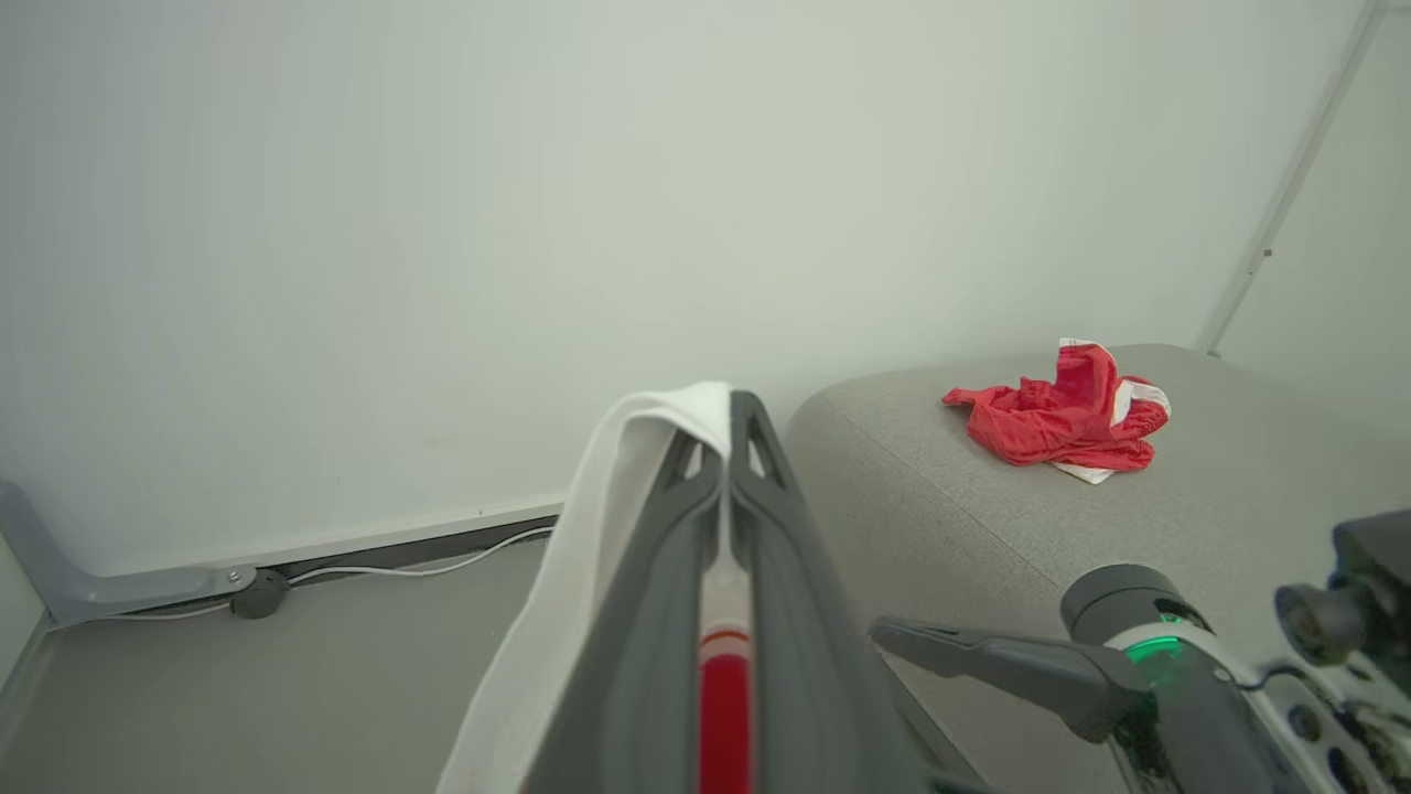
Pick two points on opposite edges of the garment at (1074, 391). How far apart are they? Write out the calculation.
Actual span ~ 13.6 cm
Opposite edges: (1021, 464), (1105, 350)
Span in pixels = sqrt((1105 - 1021)**2 + (464 - 350)**2) = 142 px
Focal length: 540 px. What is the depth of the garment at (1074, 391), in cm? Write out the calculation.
Depth = focal length * actual span / span in pixels = 540 * 13.6 / 142 = 51.7 cm
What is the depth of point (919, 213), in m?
0.794
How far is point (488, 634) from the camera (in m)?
0.628
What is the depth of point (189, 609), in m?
0.576
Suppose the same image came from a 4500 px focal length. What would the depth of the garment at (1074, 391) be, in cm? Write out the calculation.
Depth = focal length * actual span / span in pixels = 4500 * 13.6 / 142 = 431.0 cm
